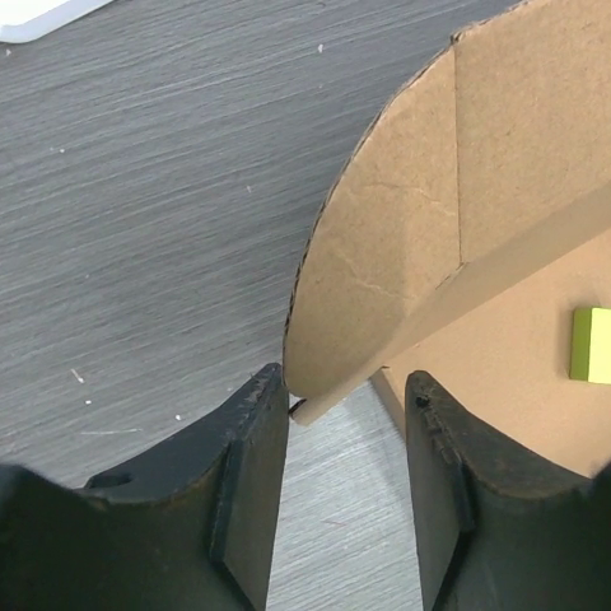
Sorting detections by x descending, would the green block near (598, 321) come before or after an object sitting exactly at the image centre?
before
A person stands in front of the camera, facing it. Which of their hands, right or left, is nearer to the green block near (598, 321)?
left
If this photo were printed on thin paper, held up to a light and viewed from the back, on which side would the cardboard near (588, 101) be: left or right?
left
